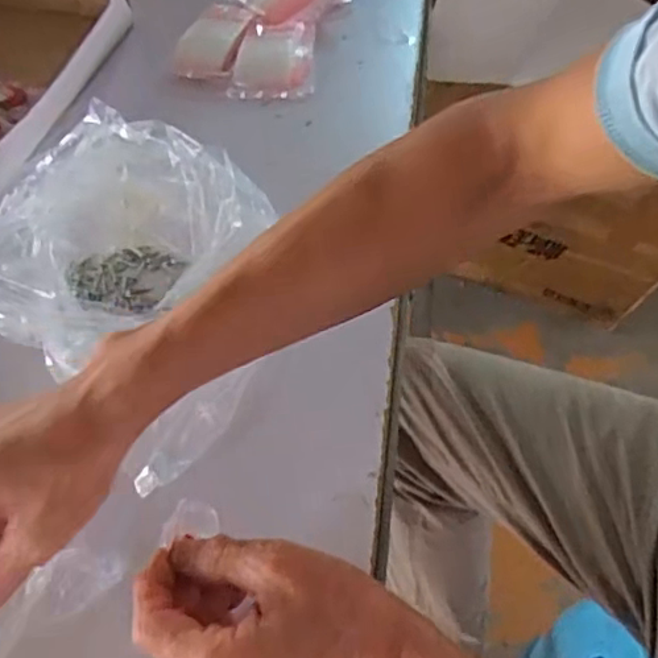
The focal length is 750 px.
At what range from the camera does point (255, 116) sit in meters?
0.66

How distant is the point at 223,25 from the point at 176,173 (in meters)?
0.25

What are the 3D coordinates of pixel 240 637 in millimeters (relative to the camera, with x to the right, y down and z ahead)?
(-37, 131, 312)

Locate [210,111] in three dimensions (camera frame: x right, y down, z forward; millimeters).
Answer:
(-104, -191, 670)

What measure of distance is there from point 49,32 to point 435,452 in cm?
60.1

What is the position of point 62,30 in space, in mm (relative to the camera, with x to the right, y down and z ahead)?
(-281, -314, 808)

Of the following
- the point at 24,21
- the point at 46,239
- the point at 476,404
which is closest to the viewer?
the point at 46,239

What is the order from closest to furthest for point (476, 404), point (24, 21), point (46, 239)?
point (46, 239), point (476, 404), point (24, 21)

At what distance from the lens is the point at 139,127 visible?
0.55m

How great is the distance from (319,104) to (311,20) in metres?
0.11

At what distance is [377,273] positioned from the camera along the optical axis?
0.39m

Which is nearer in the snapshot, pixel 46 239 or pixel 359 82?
pixel 46 239

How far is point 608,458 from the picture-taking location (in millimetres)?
584

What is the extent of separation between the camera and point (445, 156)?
364 mm

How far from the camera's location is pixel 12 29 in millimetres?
832

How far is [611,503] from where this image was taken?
571 millimetres

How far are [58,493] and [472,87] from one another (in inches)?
33.38

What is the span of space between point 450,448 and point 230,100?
0.37 m

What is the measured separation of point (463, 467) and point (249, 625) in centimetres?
37.2

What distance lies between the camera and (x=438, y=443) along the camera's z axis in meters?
0.67

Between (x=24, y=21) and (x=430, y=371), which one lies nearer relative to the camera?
(x=430, y=371)

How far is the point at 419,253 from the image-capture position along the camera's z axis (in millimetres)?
384
